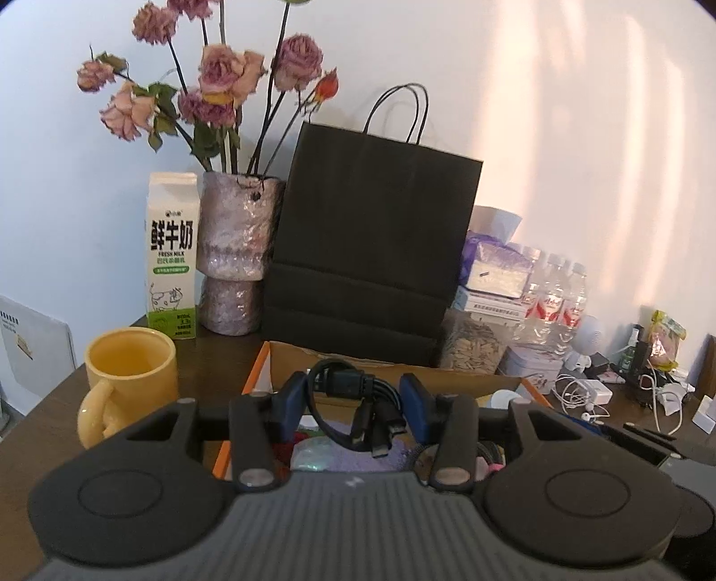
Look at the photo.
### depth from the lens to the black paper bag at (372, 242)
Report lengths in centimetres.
Around 44.6 cm.

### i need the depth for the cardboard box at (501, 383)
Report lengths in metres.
Around 0.392 m.

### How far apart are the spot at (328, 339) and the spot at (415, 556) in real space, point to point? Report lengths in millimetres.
Around 452 mm.

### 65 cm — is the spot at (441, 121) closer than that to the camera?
Yes.

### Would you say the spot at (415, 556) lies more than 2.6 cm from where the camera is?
Yes.

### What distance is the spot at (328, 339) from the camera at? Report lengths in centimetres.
Around 48.8 cm.

